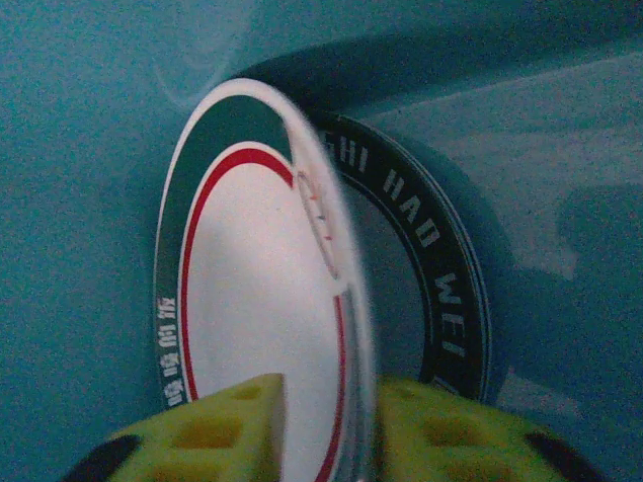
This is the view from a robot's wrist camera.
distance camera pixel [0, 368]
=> That's 173 mm.
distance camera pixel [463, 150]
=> That's 148 mm.
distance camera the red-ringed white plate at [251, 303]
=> That's 171 mm.
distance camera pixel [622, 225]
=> That's 122 mm.
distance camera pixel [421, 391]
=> That's 79 mm.
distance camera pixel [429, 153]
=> That's 155 mm.
